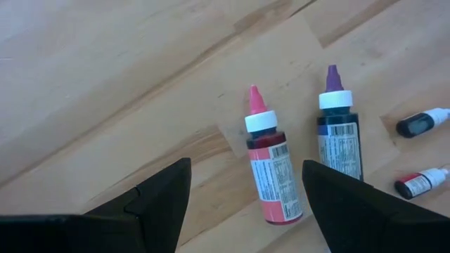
Assuming x increases rightward, does the purple-capped bottle at (339, 135) have a smaller x-coordinate than the image's centre pixel?
(A) yes
(B) no
=> B
Which way, right or left, should a helper shove the purple-capped bottle at (339, 135), as seen by the camera, so the gap between it and the gripper shrinks?
(A) right
(B) left
=> B
